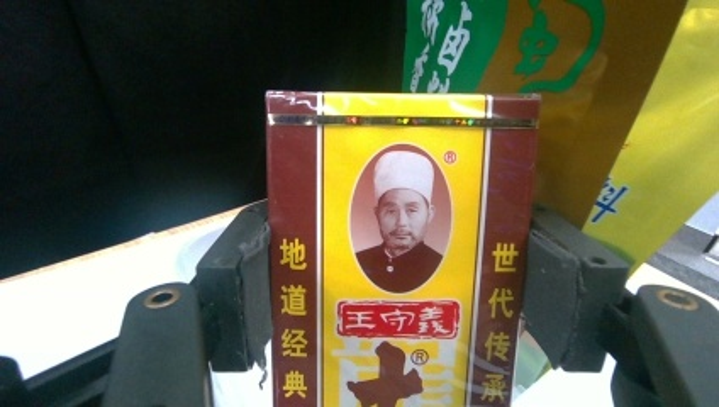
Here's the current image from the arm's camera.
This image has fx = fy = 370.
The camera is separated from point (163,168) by 1.079 metres.
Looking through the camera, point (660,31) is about 0.095 metres away.
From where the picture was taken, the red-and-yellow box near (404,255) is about 0.086 metres away.
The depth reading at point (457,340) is 0.089 metres.
